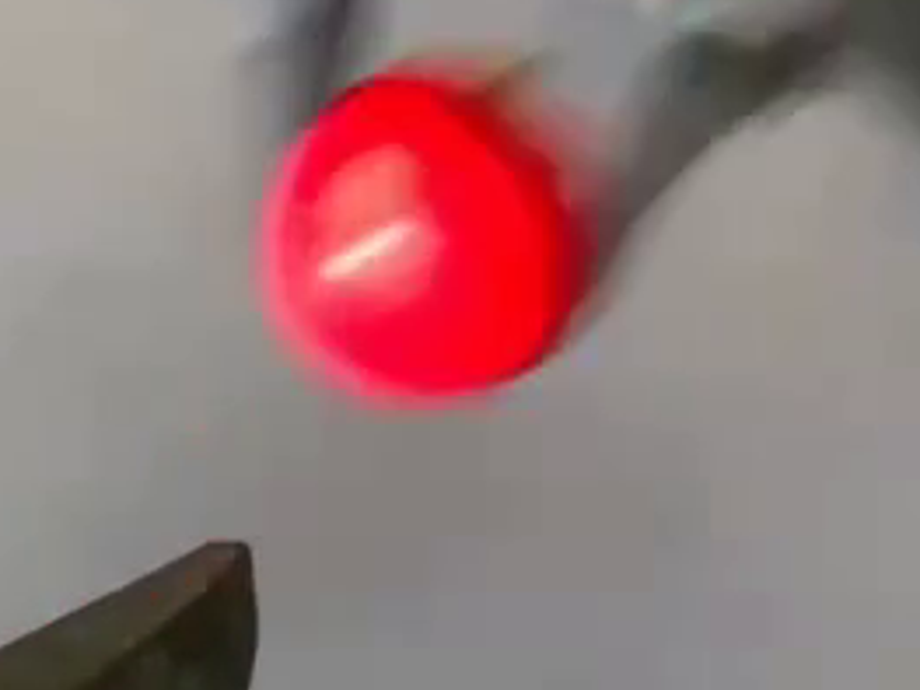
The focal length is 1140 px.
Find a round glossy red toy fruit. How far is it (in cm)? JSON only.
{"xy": [421, 225], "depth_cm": 19.3}
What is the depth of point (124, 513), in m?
0.293
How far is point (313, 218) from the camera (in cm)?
20.2
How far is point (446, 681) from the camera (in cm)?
27.3
